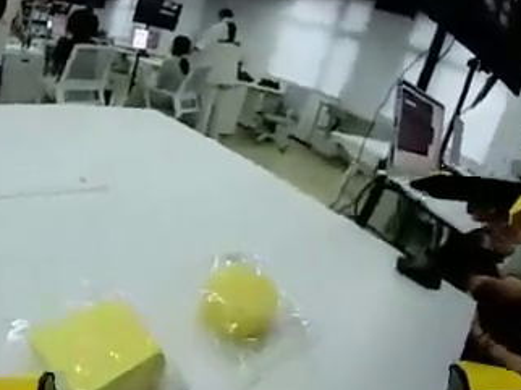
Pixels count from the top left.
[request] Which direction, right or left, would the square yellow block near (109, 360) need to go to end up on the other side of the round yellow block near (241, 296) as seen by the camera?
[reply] right
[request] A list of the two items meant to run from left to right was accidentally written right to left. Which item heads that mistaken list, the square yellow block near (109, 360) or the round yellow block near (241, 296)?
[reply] the round yellow block
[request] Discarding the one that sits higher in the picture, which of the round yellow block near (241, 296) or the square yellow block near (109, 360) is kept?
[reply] the square yellow block
